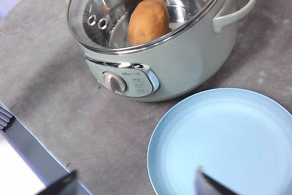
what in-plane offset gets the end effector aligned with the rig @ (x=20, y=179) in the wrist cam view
left 21.0 centimeters and down 18.3 centimeters
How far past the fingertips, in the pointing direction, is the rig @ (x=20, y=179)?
28.1 centimeters
